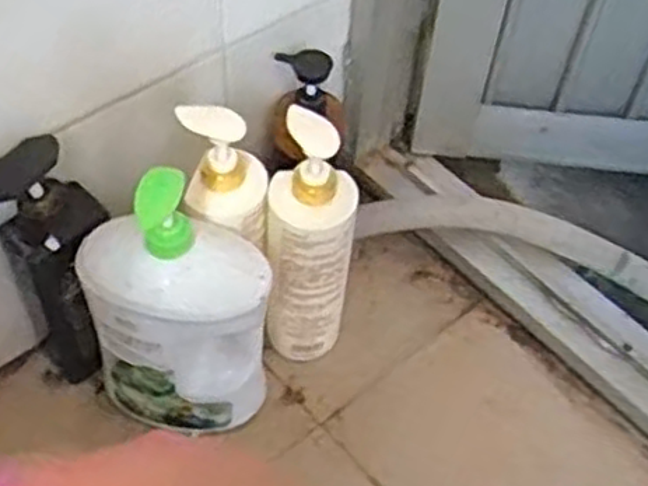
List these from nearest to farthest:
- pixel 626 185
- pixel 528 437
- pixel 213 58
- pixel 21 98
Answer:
pixel 21 98 → pixel 213 58 → pixel 528 437 → pixel 626 185

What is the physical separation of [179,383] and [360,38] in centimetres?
38.2

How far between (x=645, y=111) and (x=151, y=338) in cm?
59.9

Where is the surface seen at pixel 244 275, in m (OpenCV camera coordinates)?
(-0.061, 0.025, 0.677)

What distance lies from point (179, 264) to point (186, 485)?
1.330 feet

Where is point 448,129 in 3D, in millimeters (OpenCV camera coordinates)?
(142, -129, 1003)

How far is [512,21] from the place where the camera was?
2.895ft

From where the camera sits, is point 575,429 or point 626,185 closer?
point 575,429

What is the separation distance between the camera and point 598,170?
103.1 centimetres

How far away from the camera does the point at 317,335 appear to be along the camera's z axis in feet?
2.775

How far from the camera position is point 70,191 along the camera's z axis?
2.308 ft

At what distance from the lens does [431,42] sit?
90.8 centimetres

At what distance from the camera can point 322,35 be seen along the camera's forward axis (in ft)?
2.800

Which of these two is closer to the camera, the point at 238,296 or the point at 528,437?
the point at 238,296

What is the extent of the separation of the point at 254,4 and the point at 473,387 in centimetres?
42.3

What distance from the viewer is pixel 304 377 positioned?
0.869 metres

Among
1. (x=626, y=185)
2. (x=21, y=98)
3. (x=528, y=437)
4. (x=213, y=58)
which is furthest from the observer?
(x=626, y=185)

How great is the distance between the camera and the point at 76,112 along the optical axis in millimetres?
704

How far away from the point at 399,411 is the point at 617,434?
0.684 ft

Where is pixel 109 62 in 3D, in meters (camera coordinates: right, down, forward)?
(-0.170, -0.144, 0.697)

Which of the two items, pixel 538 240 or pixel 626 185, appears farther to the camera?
pixel 626 185

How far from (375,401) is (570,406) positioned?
0.191 metres

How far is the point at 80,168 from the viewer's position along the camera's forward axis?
2.439 ft
